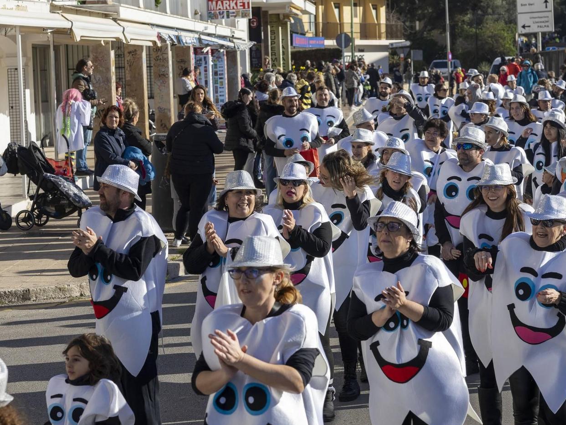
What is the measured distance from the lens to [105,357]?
17.8ft

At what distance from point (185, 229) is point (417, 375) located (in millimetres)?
8961

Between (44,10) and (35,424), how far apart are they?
12.3 metres

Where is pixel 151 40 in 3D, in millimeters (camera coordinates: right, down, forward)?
(-2931, -3833, 24457)

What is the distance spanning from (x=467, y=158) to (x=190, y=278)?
535 centimetres

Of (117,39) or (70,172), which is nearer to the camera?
(70,172)

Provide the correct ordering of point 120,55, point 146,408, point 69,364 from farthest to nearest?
point 120,55 > point 146,408 > point 69,364

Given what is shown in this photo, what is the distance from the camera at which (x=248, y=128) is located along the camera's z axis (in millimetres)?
16009

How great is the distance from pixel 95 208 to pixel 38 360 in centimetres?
317

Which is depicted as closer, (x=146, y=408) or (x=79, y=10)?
(x=146, y=408)

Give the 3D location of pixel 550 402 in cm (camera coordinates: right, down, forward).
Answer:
(142, 101, 573)

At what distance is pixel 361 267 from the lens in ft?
18.5

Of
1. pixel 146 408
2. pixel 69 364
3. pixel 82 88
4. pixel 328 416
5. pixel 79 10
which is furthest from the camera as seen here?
pixel 79 10

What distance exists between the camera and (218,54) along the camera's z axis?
3873 cm

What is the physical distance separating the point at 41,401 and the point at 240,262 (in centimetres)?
420

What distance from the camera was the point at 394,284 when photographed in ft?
17.5

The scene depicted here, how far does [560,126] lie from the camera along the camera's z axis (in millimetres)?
11154

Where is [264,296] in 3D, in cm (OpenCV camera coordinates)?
(-7, 34, 446)

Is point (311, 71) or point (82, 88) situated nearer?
point (82, 88)

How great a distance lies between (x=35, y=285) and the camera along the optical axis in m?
12.1

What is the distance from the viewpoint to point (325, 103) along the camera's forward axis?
14.7 m

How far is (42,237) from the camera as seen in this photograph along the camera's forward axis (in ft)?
50.8

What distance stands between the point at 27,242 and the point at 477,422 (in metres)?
9.75
